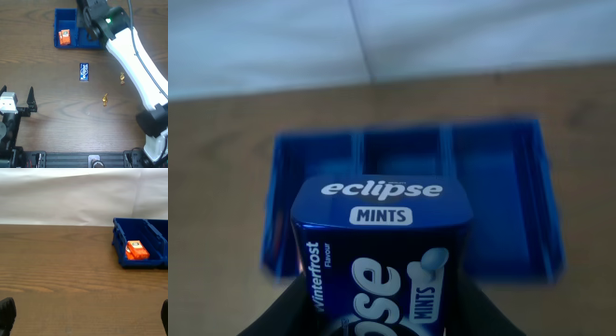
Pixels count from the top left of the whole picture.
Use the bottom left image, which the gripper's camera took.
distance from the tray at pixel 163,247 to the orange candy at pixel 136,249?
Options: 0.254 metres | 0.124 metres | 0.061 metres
0.061 metres
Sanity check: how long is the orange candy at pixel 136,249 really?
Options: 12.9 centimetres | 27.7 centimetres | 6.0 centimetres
6.0 centimetres
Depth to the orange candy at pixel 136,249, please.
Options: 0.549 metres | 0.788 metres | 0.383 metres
0.383 metres
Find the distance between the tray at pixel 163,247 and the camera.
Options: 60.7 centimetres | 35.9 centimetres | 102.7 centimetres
35.9 centimetres
